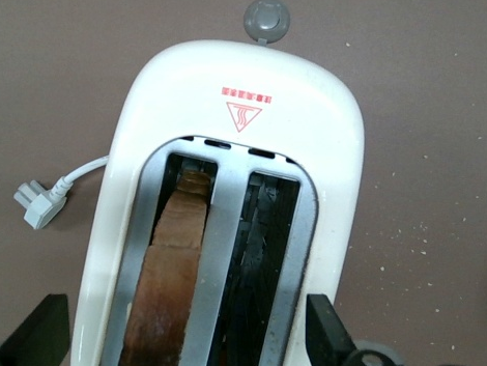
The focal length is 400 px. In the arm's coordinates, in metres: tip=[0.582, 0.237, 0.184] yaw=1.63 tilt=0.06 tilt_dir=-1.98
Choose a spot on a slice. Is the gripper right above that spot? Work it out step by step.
Slice: at (174, 282)
Spot straight below the gripper: (188, 302)
Error right in the image ~ -0.001 m
Error up in the image ~ 0.021 m
Image right, in the arm's axes = (cos(yaw), sin(yaw)) = (cos(1.63), sin(1.63)) = (-0.059, 0.998)
Image up, in the arm's axes = (-sin(yaw), cos(yaw)) = (-0.998, -0.059)
Move = error right * image right + error up * image up = -0.001 * (-0.059, 0.998) + 0.021 * (-0.998, -0.059) = (-0.021, -0.002) m
Goal = tip + move = (0.582, 0.237) + (-0.021, -0.002) = (0.561, 0.235) m
Distance to move = sqrt((-0.021)**2 + (-0.002)**2) = 0.021 m
Lined up (within 0.02 m)? 0.021 >= 0.02, so no
